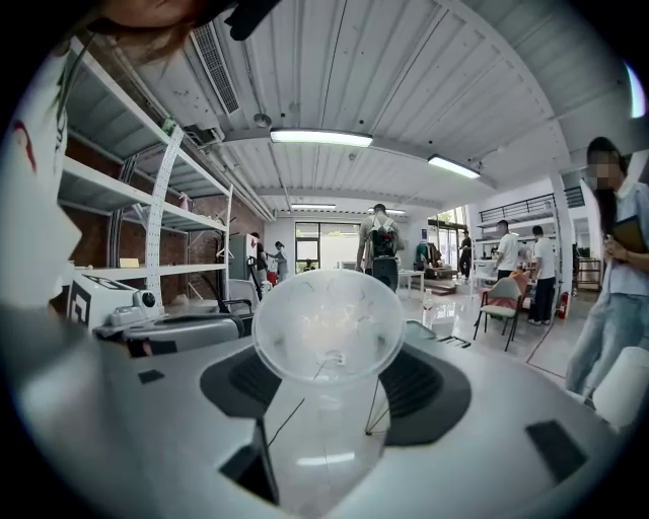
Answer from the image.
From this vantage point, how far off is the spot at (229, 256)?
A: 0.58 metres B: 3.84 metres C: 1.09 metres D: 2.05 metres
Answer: D
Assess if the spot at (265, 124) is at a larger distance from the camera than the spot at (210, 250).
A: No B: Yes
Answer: A
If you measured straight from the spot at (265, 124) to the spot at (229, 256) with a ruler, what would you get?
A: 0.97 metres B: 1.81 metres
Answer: B
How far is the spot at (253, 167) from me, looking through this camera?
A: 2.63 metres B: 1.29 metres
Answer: A
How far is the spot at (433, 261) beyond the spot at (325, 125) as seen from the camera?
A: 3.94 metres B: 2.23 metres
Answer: A
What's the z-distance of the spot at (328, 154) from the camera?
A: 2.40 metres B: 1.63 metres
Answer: A
